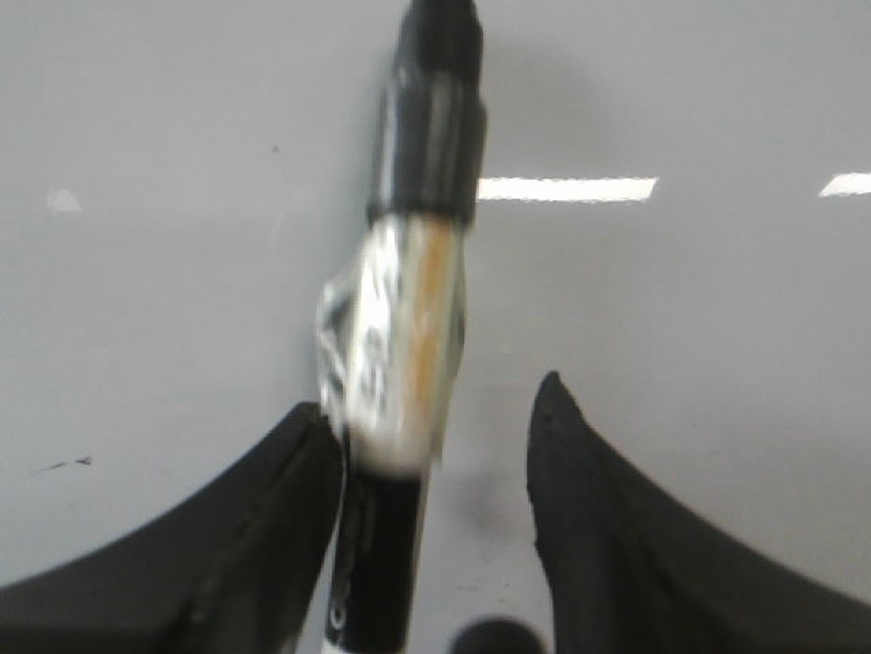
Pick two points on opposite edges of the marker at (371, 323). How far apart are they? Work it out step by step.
Physical size ≈ 3.0 cm
Edge pixels: (318, 318), (462, 333)
Size in the image = √((462 − 318)² + (333 − 318)²) = 145 px
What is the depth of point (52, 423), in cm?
13.8
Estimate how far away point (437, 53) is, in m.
0.122
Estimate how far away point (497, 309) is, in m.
0.144
